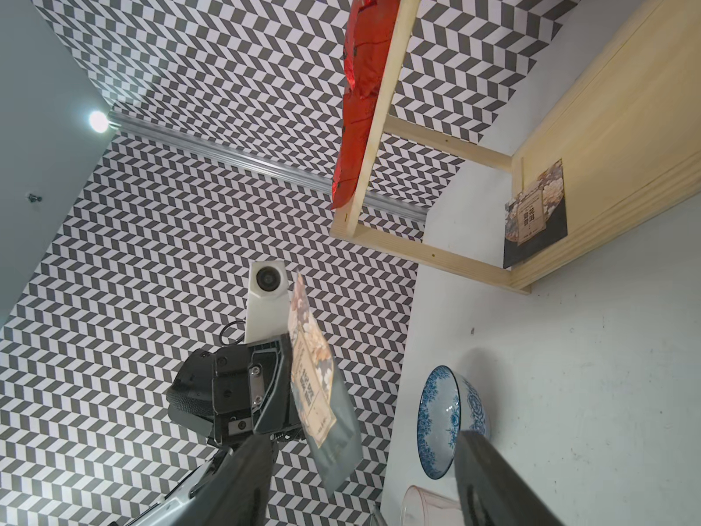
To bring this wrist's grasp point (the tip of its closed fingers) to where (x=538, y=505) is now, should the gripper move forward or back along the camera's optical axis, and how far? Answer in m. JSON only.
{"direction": "back", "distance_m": 0.032}

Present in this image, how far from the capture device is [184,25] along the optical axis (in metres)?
0.572

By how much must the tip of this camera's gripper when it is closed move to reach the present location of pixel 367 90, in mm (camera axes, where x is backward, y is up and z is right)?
(-111, 163, 13)

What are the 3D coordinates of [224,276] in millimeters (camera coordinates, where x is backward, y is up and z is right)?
(-758, -36, -328)

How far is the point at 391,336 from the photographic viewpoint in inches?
30.27

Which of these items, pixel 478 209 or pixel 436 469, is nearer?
pixel 436 469

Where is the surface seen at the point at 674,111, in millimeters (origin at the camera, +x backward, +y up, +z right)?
(-200, 92, 211)

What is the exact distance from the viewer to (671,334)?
0.182 meters

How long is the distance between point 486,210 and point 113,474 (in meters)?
0.880

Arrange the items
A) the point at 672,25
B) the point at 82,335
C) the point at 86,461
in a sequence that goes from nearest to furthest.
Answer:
the point at 672,25 → the point at 86,461 → the point at 82,335

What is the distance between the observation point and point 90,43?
2.185 ft

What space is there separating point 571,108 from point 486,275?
0.577ft

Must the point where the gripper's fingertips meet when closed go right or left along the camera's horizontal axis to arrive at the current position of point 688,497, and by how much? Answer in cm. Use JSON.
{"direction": "right", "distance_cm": 17.9}

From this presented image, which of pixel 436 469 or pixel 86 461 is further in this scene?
pixel 86 461

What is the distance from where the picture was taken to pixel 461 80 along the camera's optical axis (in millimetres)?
529

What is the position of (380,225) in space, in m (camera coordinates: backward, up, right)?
(-0.880, 0.100, 0.091)

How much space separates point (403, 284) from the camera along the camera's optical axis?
82.1 cm

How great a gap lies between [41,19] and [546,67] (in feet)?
3.173

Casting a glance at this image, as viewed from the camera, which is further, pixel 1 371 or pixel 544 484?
pixel 1 371

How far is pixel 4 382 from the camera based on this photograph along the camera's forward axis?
0.617 m

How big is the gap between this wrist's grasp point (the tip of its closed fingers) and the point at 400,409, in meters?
0.615

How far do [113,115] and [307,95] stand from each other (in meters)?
0.628

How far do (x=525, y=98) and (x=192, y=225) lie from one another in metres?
0.778

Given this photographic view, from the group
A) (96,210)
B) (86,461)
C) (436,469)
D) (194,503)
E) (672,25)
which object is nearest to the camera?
(194,503)

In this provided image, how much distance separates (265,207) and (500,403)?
71.8 centimetres

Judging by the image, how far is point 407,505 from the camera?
31.6 cm

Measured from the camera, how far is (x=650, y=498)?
16.8cm
